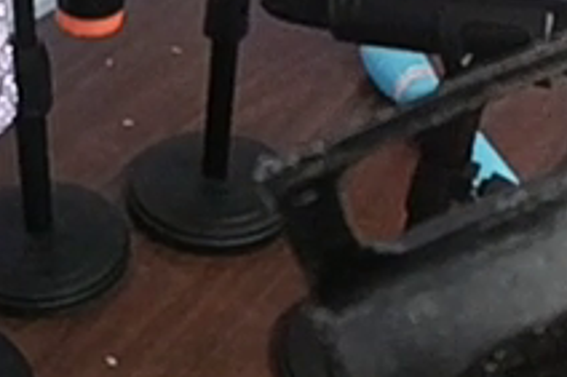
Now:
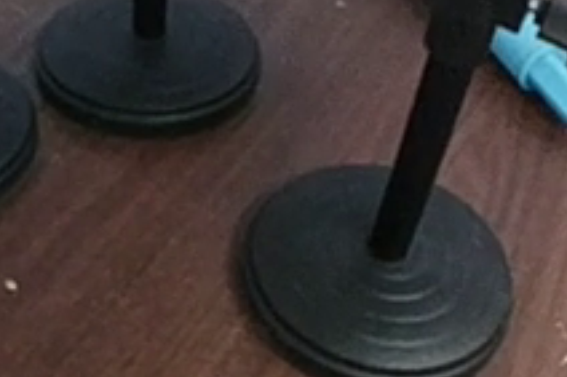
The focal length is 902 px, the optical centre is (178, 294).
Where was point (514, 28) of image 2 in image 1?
[465, 195]
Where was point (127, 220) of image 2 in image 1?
[195, 317]
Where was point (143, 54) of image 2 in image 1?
[209, 191]
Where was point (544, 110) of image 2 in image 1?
hidden
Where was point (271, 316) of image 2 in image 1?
out of view
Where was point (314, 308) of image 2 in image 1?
out of view
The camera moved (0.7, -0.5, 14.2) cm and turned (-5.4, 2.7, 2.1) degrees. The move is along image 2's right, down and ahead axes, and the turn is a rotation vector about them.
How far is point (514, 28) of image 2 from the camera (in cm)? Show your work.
In image 1: (465, 195)
Lens distortion: too large to triangulate
Estimated depth: about 25.0 cm
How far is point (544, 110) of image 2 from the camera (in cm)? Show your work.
In image 1: hidden, so can't triangulate
Estimated depth: about 44.3 cm
